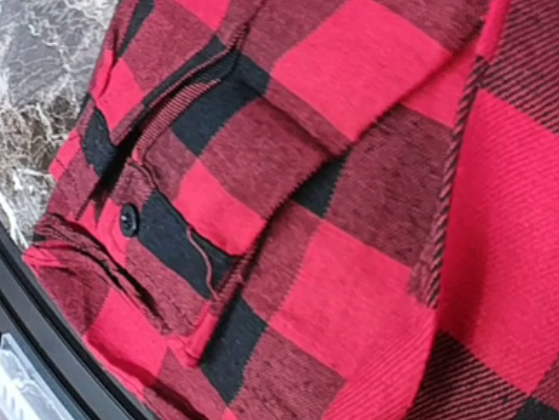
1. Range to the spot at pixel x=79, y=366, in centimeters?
23
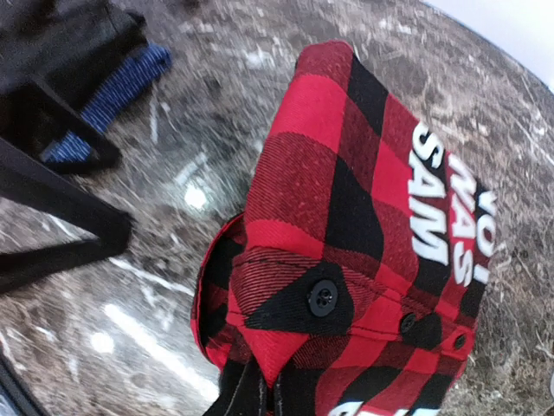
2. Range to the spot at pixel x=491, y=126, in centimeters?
26
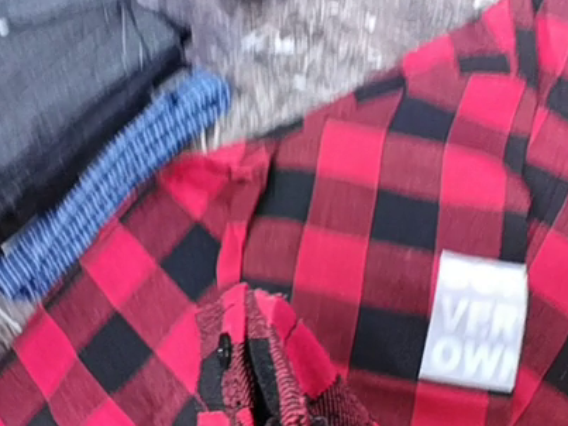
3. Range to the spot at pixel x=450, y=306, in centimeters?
24
